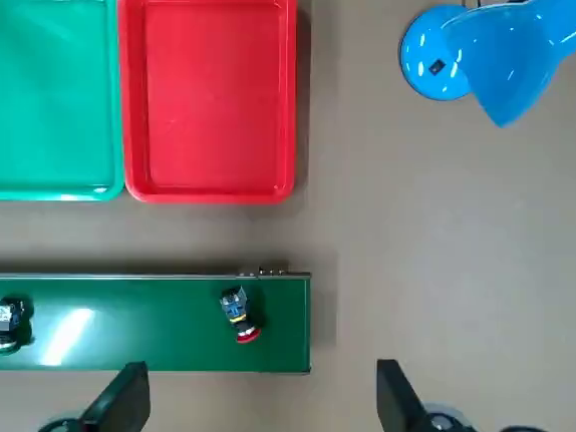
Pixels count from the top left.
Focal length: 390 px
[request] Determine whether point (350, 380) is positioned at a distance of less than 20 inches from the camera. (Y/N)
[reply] N.
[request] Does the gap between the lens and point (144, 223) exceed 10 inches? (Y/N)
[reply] Y.
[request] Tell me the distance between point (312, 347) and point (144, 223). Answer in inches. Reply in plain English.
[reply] The 3D distance between point (312, 347) and point (144, 223) comes to 14.0 inches.
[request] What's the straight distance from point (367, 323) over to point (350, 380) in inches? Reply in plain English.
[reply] In the real scene, point (367, 323) and point (350, 380) are separated by 4.3 inches, point to point.
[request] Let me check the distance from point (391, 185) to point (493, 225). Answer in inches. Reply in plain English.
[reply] The vector from point (391, 185) to point (493, 225) has a length of 7.2 inches.
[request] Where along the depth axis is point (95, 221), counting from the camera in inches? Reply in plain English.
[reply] The camera depth at point (95, 221) is 25.3 inches.
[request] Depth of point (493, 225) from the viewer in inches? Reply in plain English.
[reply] The photo places point (493, 225) at a depth of 25.2 inches.
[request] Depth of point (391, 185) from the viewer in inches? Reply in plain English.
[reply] The range from the camera to point (391, 185) is 25.0 inches.
